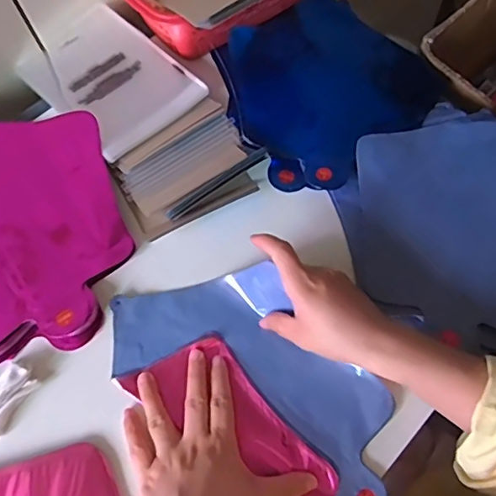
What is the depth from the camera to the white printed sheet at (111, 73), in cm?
54.2
